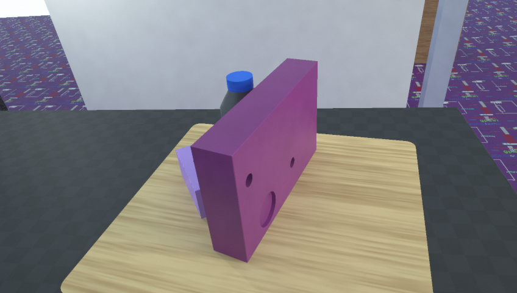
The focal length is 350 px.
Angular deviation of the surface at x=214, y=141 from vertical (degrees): 90
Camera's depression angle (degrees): 34
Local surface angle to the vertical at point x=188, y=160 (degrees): 90
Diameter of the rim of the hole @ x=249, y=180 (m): 0.012
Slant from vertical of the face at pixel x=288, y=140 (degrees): 0
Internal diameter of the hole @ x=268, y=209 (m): 0.037
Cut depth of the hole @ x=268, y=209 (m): 0.004
